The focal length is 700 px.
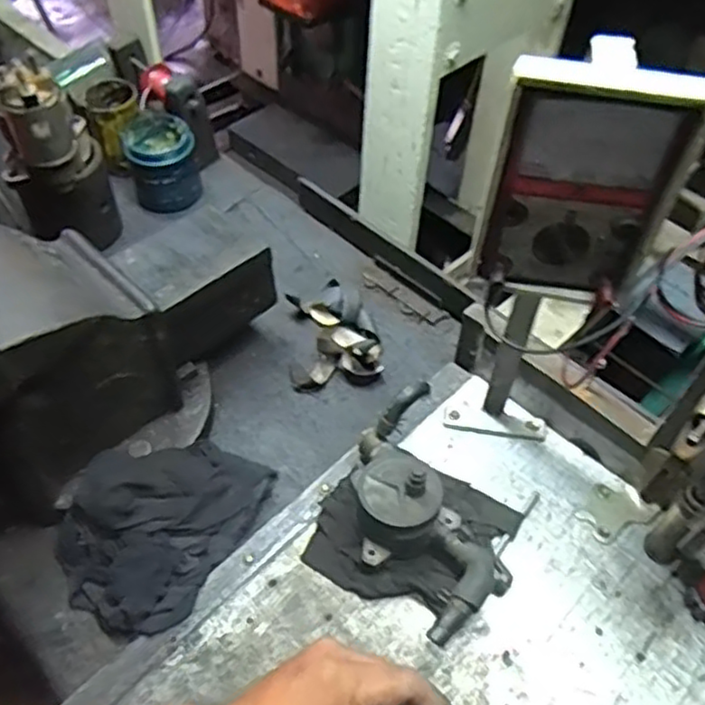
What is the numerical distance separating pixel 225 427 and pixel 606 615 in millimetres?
429

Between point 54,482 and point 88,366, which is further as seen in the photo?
point 54,482

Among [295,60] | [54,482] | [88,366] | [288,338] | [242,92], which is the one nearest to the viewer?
[88,366]

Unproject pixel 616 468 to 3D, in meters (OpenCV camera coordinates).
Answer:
(0.269, 0.118, 0.712)

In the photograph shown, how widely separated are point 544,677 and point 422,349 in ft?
1.336

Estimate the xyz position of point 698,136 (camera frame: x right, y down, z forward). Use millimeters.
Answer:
(212, -133, 428)

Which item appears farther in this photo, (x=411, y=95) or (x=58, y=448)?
(x=411, y=95)

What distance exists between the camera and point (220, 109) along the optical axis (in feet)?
5.517

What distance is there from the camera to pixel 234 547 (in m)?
0.674

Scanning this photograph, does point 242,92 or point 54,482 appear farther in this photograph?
point 242,92

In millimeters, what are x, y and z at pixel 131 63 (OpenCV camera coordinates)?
(-340, -444, 1076)

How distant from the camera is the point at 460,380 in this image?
0.799m

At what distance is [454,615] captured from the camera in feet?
1.912

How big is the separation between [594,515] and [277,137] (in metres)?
1.020

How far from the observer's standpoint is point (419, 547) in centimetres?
63.6

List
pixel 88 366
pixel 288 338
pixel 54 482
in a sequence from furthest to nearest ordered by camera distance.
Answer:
pixel 288 338 → pixel 54 482 → pixel 88 366

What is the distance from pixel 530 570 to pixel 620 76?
17.24 inches

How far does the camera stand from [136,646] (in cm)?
60.7

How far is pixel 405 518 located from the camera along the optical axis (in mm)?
621

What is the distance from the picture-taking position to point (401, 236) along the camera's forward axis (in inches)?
43.25

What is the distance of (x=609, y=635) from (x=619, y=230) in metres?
0.361

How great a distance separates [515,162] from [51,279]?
39.9cm

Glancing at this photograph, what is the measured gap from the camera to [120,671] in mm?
598
